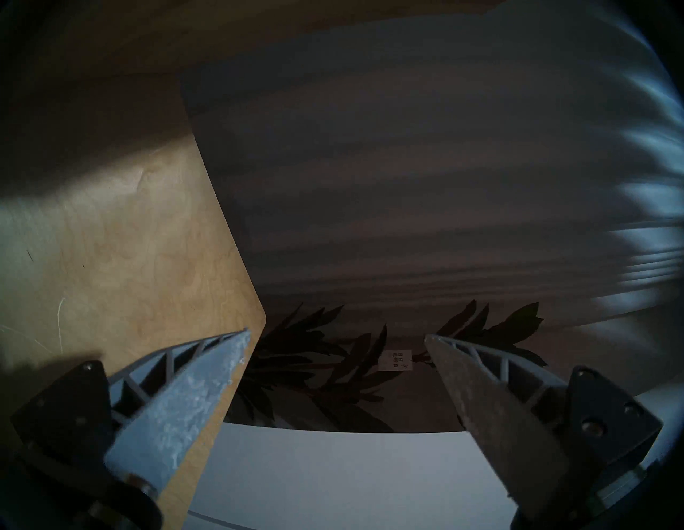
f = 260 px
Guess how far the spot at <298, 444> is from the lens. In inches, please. 19.5 inches
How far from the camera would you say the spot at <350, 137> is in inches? 30.8 inches
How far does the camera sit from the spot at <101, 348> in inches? 7.8 inches
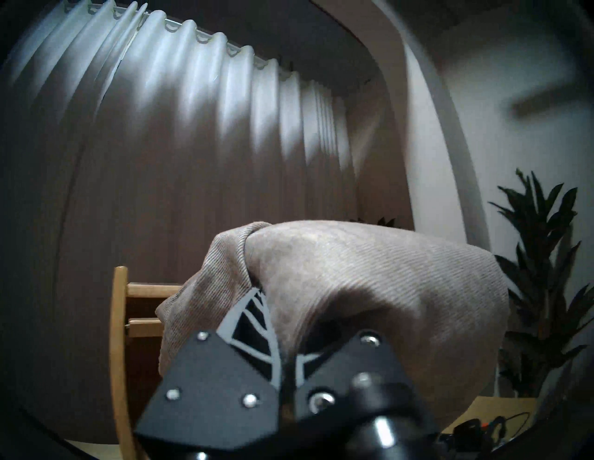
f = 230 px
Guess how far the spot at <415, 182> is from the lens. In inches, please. 40.0 inches
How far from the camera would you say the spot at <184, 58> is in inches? 48.5 inches
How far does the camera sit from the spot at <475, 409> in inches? 17.8 inches
